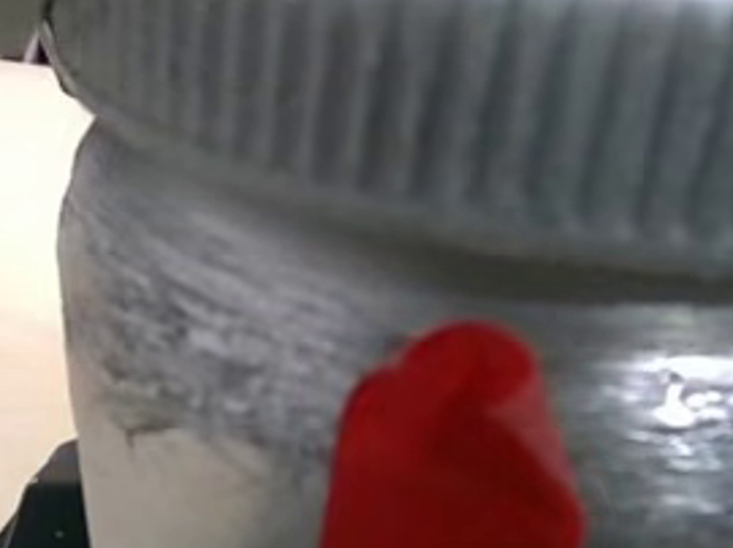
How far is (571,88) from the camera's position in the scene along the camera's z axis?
51 mm

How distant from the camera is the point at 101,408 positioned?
0.186 feet

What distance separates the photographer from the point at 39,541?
0.221 ft

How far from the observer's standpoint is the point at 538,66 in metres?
0.05

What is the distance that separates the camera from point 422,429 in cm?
5.5
